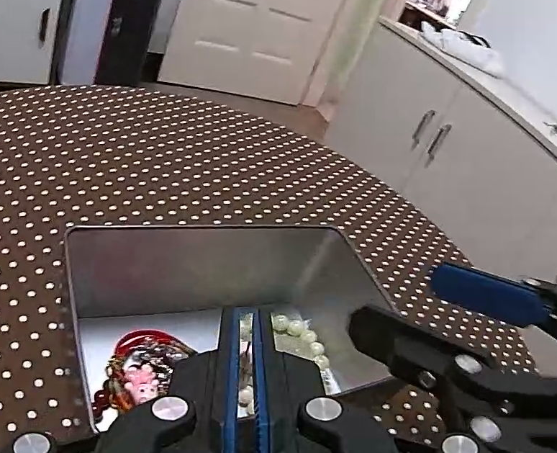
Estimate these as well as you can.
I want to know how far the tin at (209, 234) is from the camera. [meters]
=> Approximately 0.203m.
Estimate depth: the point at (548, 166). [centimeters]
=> Approximately 82.5cm.
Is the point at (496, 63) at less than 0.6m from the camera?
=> No.
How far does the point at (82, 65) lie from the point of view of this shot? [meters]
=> Approximately 1.539m.
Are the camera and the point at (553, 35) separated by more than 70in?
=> No.
